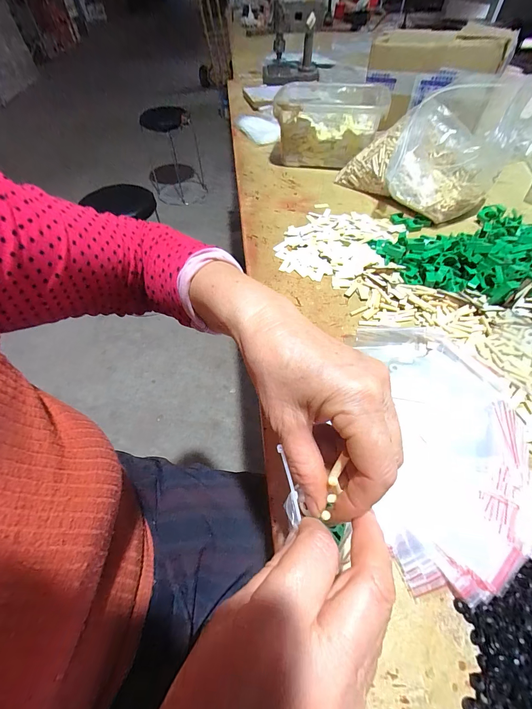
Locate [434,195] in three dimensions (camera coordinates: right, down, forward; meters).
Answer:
(0.301, -0.284, 0.536)

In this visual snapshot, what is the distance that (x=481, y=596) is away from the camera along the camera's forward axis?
0.227 metres

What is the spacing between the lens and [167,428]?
1.075 m

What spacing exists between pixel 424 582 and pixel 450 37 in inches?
42.30

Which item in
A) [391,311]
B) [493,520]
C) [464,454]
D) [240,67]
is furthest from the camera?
[240,67]

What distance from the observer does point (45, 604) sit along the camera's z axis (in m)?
0.187

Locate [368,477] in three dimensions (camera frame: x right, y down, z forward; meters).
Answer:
(0.052, 0.063, 0.153)

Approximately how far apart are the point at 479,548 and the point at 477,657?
0.070m

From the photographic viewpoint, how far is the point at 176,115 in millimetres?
1497

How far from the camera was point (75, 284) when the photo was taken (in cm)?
25.0

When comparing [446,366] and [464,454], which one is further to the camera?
[446,366]

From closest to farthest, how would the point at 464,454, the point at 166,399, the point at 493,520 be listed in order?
the point at 493,520, the point at 464,454, the point at 166,399

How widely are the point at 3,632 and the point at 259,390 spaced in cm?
19.4

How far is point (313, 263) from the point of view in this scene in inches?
19.10

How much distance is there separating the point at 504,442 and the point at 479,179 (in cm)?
53.2

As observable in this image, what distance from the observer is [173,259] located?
274 millimetres

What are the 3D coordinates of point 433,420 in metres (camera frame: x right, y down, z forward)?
(0.173, 0.068, 0.308)

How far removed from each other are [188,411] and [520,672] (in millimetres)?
1018

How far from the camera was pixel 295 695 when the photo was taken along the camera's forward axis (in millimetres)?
105

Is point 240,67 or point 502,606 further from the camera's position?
point 240,67

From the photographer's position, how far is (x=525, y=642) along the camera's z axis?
8.17 inches

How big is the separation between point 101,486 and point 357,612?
0.203 metres

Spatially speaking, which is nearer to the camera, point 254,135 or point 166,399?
point 254,135
